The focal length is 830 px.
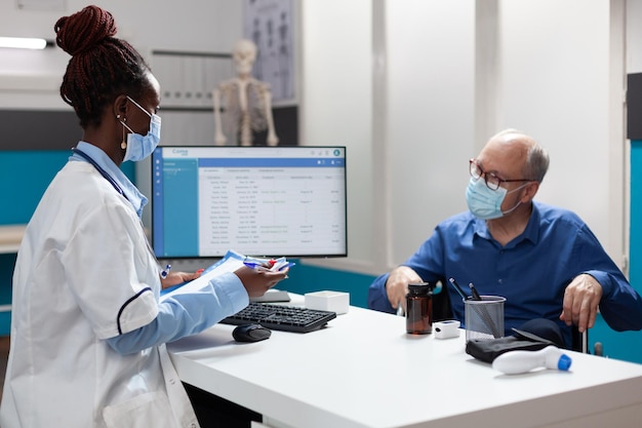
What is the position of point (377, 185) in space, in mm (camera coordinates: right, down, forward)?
(298, -151, 4371)

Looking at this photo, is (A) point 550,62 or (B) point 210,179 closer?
(B) point 210,179

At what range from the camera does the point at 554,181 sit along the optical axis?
336cm

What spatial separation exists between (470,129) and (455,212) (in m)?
0.39

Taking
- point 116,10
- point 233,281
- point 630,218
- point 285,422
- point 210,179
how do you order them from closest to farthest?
point 285,422 → point 233,281 → point 210,179 → point 630,218 → point 116,10

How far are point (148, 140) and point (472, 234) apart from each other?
1.21m

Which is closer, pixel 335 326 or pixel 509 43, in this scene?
pixel 335 326

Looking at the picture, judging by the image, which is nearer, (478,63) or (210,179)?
(210,179)

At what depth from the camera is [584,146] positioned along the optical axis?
323cm

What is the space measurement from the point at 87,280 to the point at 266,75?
3.89m

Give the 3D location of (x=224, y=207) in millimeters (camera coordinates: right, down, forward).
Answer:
(-278, -18, 2393)

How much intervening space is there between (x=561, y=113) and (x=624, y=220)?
0.52 m

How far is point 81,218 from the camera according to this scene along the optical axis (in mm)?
1556

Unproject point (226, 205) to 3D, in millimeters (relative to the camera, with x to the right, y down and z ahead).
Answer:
(-272, -24, 2393)

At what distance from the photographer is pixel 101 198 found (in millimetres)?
1571

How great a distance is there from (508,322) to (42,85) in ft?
11.0

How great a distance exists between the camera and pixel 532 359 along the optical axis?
4.87 feet

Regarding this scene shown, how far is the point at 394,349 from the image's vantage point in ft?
5.55

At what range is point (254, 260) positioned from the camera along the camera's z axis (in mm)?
1904

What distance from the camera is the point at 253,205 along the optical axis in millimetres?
2395

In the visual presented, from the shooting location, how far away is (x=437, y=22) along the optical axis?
396cm

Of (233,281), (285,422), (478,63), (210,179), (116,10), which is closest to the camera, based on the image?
(285,422)

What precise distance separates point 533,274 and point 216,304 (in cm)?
116
